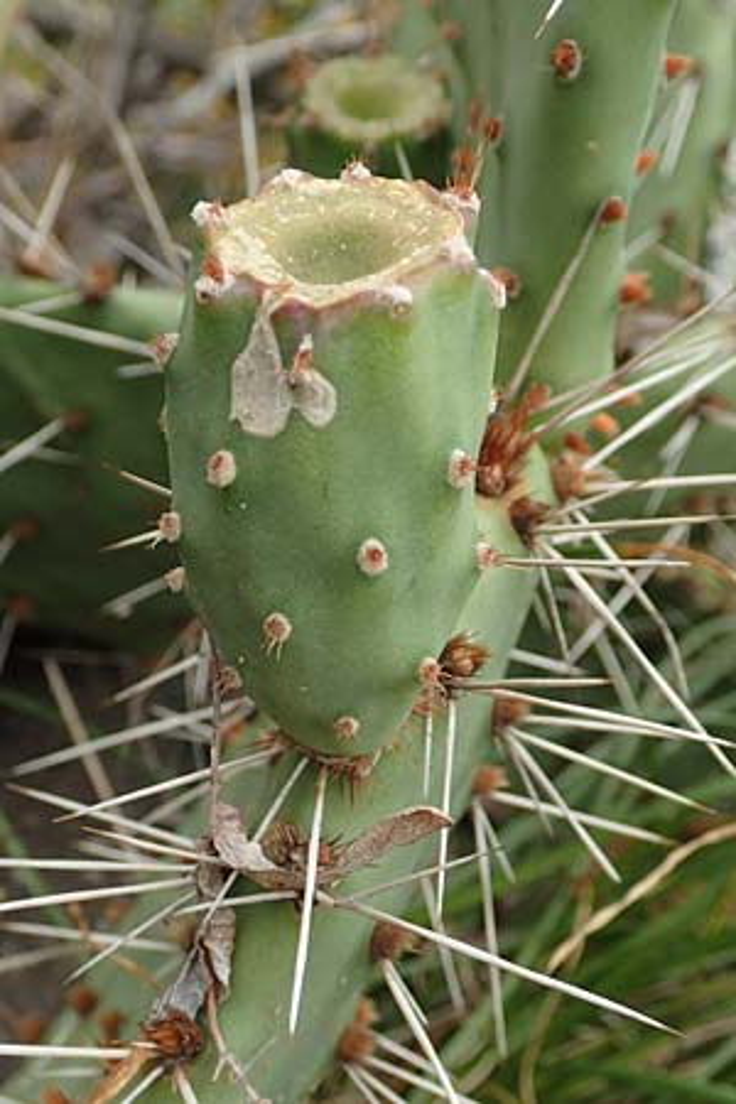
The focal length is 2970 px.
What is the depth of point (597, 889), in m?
0.34
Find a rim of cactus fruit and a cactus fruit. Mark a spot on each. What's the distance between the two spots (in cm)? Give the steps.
Rim of cactus fruit: at (337, 236), depth ≈ 23.1 cm
Cactus fruit: at (334, 440), depth ≈ 22.3 cm
Offset across the image ≈ 1.6 cm
Depth offset = 23.1 - 22.3 = 0.8 cm
Straight-line distance = √(offset across the image² + depth offset²) = √(1.6² + 0.8²) = 1.8 cm
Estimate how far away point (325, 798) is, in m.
0.26
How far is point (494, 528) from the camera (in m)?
0.26
